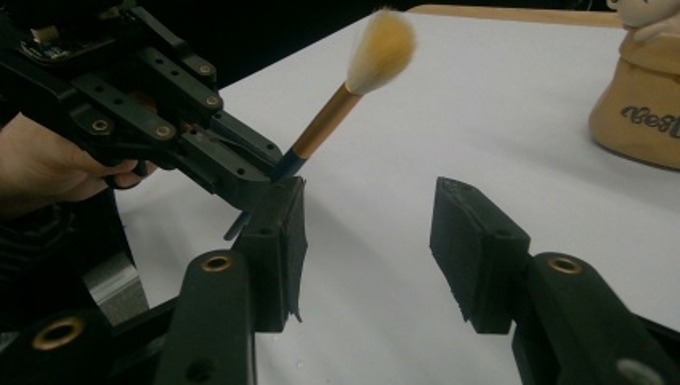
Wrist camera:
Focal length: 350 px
(1) I need the actual distance from the spot at pixel (265,312) to the spot at pixel (610,230), not the on-screen one.
Solution: 20.0 centimeters.
(2) Depth check: which is nearer the camera, the spot at pixel (477,284) or the spot at pixel (610,230)?
Solution: The spot at pixel (477,284).
(3) Which one is closer to the lens, the spot at pixel (23,40) or the spot at pixel (433,175), in this image?
Solution: The spot at pixel (23,40).
(4) Report the depth value at the spot at pixel (538,45).
Solution: 37.4 centimeters.
